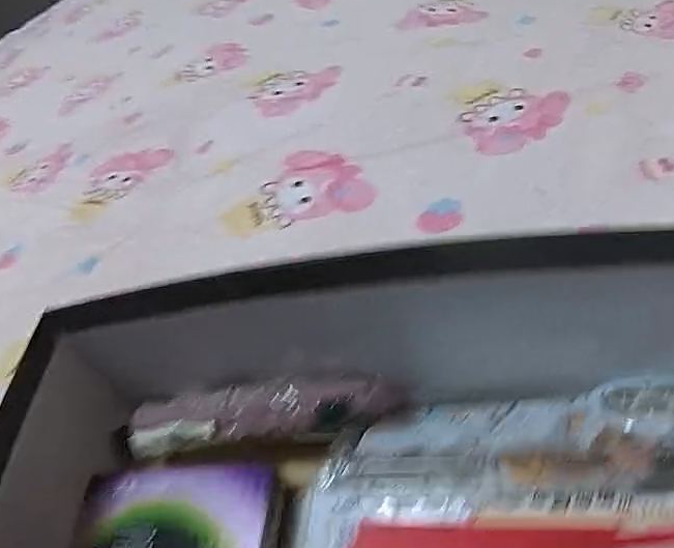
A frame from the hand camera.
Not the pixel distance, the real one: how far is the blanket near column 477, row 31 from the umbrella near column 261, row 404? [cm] About 42.6 cm apart.
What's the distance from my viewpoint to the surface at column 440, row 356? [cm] 25.6 cm from the camera.
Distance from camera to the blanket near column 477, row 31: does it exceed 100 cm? No.
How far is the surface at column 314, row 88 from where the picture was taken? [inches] The depth is 21.3 in.
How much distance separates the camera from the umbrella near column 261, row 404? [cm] Maybe 26.3 cm.
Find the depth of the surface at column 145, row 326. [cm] 27.0 cm from the camera.
